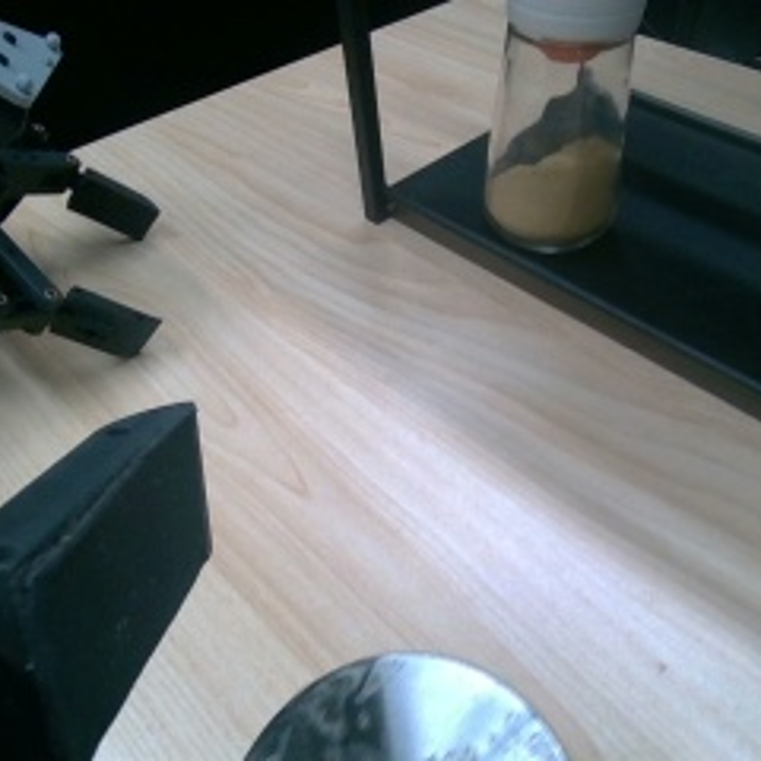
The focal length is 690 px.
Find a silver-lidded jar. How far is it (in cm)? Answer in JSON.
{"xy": [562, 96], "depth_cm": 27.3}
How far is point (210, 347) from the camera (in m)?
0.302
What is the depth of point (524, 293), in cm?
32.8
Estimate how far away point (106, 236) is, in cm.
36.1
